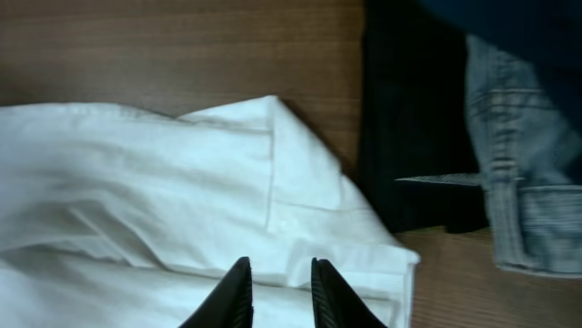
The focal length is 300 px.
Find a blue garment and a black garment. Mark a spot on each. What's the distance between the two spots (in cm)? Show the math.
Blue garment: pixel (532, 27), depth: about 12.4 cm
Black garment: pixel (415, 142), depth: about 17.7 cm
Gap across the image: about 5.3 cm
Depth gap = 17.7 - 12.4 = 5.3 cm
Distance = sqrt(gap across the image^2 + depth gap^2) = sqrt(5.3^2 + 5.3^2) = 7.5 cm
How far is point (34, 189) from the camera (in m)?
0.293
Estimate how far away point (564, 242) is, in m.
0.126
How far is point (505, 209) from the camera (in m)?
0.141
